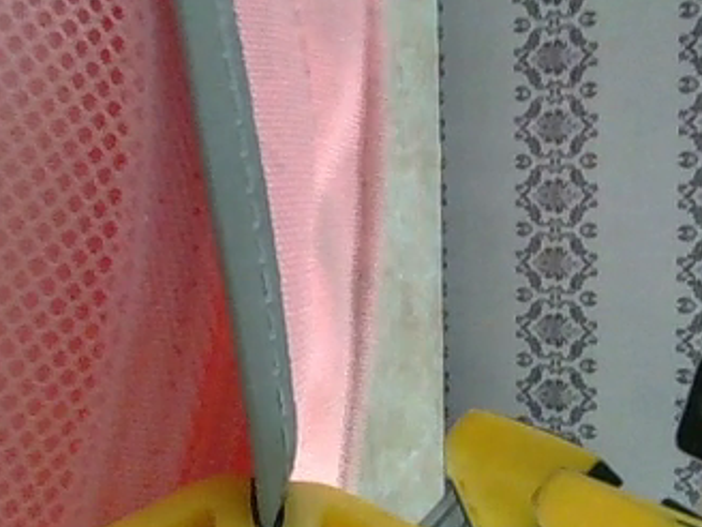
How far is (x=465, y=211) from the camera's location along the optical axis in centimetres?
79.4

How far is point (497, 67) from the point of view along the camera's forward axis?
0.76 m

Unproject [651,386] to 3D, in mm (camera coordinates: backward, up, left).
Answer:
(-746, -103, -252)

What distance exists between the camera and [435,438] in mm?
715

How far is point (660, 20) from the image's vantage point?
699 millimetres

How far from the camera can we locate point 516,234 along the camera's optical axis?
0.78 metres

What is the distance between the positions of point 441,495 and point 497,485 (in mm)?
425

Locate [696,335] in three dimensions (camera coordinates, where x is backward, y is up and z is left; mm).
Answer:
(-724, -58, -281)

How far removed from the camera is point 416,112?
2.151 feet

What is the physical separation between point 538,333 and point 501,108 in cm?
20.4

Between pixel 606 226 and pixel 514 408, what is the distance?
7.42 inches

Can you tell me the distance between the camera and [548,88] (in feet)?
2.44

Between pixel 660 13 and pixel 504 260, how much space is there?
9.62 inches

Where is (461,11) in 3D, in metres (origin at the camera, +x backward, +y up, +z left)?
(-0.767, 0.228, -0.099)

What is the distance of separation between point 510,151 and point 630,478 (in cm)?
30.3

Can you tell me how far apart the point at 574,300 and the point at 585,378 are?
69 millimetres

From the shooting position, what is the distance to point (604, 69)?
72.3cm

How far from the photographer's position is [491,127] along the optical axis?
30.40 inches
